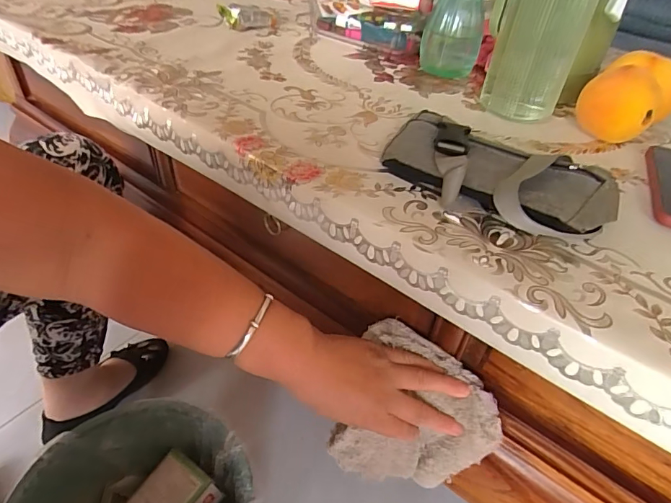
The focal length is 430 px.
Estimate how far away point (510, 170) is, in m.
0.37
